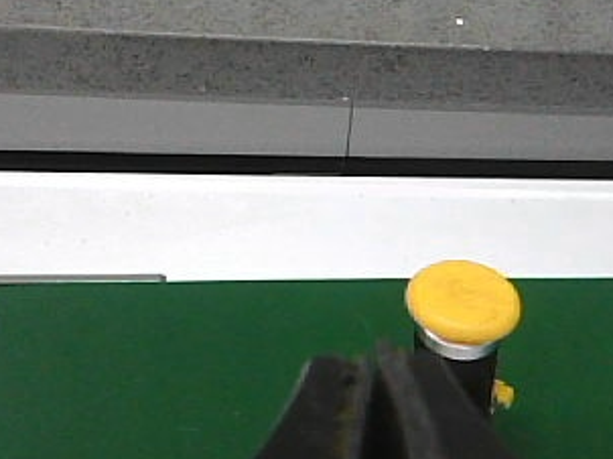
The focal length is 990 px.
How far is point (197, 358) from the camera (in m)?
0.398
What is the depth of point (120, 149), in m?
0.614
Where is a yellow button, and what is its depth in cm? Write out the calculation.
Location: (461, 301)
Opposite edges: (406, 302), (518, 302)
Size in pixels = 518 − 406 = 112 px
True size ≈ 3.4 cm
Depth = focal length × true size ÷ size in pixels = 990 × 3.4 ÷ 112 = 30.1 cm
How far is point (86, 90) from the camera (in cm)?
58.0
